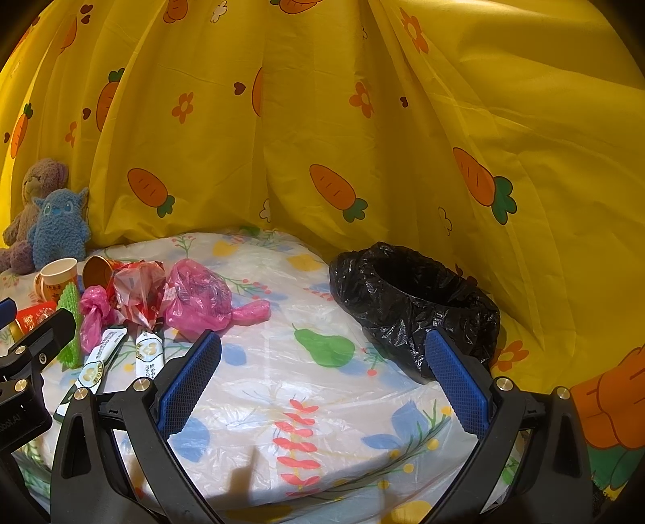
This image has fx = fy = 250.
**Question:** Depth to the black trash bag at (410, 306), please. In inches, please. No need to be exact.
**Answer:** 12 in

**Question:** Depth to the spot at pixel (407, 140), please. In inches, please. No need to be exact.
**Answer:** 21 in

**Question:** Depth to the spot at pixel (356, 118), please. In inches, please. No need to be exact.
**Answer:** 18 in

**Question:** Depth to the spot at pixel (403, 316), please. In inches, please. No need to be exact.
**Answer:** 12 in

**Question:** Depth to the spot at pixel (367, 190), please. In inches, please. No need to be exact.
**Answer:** 21 in

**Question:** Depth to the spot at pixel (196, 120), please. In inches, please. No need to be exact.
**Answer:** 18 in

